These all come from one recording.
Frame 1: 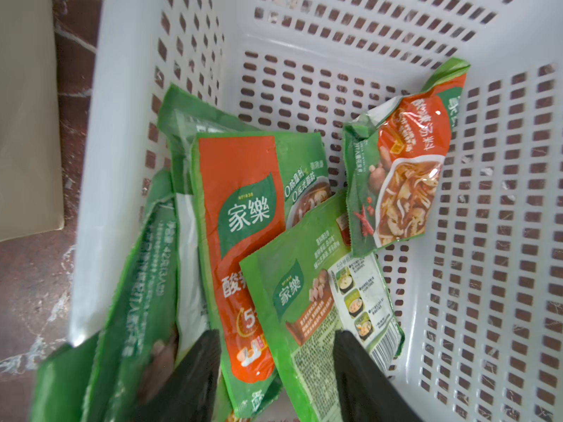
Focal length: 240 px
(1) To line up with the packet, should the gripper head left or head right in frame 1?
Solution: right
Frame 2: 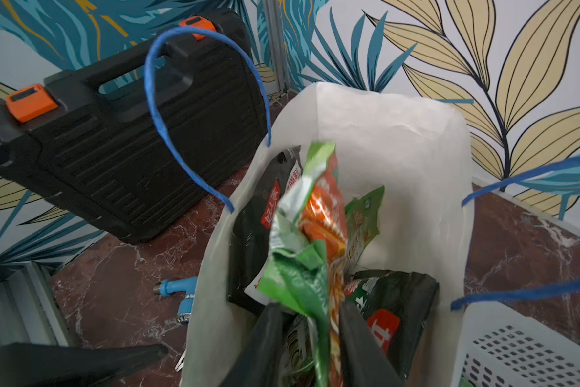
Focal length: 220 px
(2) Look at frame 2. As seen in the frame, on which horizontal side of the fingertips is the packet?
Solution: right
